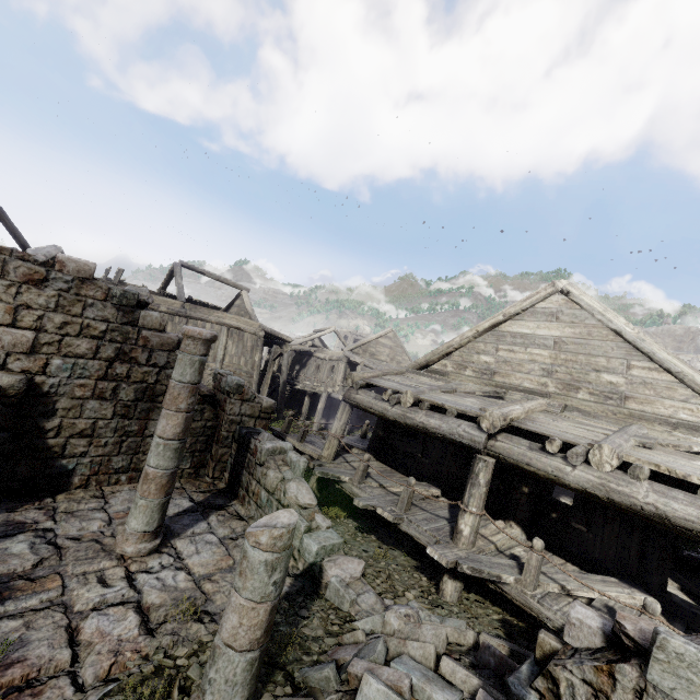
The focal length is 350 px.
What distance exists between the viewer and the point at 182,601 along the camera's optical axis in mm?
5215

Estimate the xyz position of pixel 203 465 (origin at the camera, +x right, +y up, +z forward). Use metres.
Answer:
(-3.92, -3.10, 9.39)

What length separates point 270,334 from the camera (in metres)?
22.8

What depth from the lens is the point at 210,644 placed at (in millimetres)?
4594

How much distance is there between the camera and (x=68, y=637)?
13.9ft

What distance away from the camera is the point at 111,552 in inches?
232

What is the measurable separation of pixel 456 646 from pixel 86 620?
489 centimetres

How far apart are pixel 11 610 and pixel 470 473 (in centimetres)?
720

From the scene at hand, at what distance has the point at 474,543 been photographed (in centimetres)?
673

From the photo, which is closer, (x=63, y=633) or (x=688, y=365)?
(x=63, y=633)

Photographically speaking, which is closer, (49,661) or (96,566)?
(49,661)

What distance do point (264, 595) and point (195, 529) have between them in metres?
4.43

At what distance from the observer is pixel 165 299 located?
746 inches

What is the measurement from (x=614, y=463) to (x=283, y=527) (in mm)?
5228

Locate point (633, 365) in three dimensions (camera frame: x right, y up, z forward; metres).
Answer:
(6.06, -0.34, 7.47)

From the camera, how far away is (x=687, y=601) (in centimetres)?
631

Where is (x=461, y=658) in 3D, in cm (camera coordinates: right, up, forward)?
(141, -394, 446)

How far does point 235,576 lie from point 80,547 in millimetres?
4076

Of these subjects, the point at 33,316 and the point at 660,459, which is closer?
the point at 660,459

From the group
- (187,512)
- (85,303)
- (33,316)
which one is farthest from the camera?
(187,512)

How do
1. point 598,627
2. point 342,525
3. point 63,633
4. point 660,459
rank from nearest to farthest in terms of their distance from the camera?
point 598,627 < point 63,633 < point 660,459 < point 342,525

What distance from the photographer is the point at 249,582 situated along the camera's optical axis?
3512 millimetres

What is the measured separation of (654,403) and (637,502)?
2955 mm
